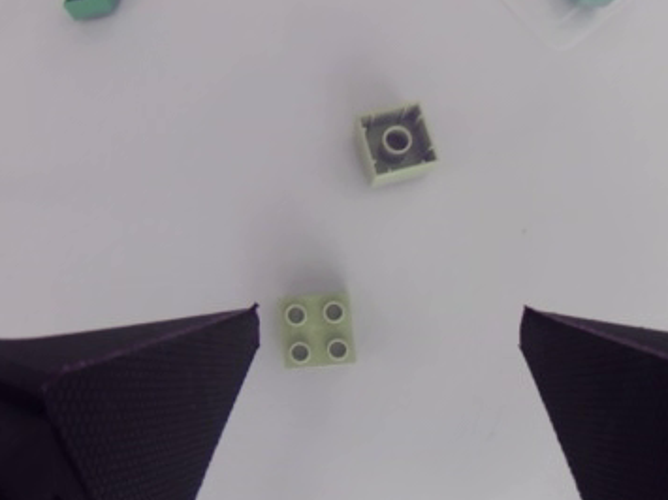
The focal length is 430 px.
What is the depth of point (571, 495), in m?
0.19
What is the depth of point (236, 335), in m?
0.09
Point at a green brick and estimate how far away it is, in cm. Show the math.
Pixel: (313, 314)
Opposite edges: (282, 333), (350, 327)
Size in the image = √((350 - 282)² + (333 - 327)²) = 68 px
Real size ≈ 2.9 cm
Depth = focal length · real size / size in the image = 430 · 2.9 / 68 = 18.3 cm
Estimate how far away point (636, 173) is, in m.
0.24
